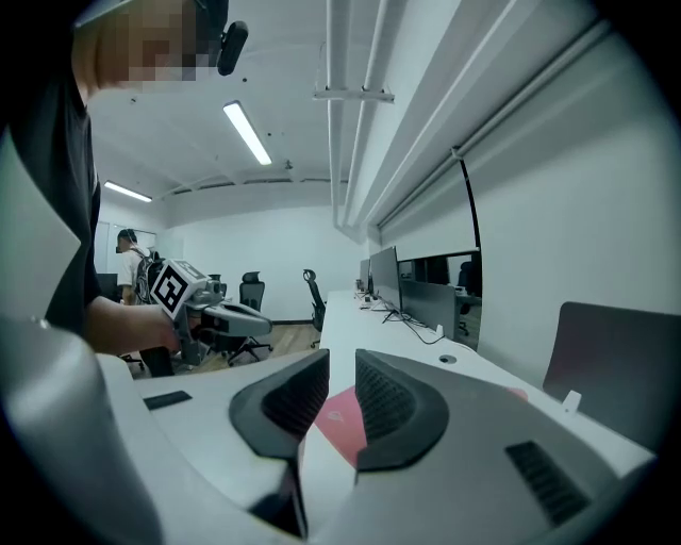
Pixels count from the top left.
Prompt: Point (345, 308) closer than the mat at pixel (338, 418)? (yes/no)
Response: No

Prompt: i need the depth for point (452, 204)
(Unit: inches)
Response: The depth is 35.0 inches.

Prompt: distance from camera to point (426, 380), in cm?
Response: About 6.2 centimeters from the camera.

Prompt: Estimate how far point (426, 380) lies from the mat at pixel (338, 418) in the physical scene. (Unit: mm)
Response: Best guess: 397 millimeters.

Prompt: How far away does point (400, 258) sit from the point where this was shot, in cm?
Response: I'd say 183.4 centimeters.

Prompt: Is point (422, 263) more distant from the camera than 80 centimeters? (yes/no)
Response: Yes

